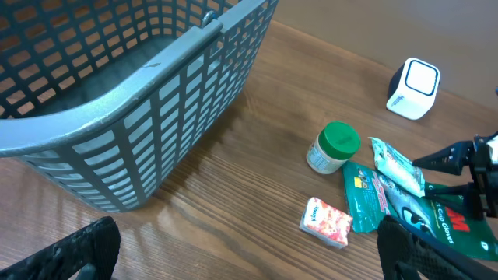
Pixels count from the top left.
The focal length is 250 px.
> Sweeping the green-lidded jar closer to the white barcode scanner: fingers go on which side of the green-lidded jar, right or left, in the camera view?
Left.
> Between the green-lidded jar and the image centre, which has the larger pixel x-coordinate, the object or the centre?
The object.
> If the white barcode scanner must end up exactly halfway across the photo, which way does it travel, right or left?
Left.
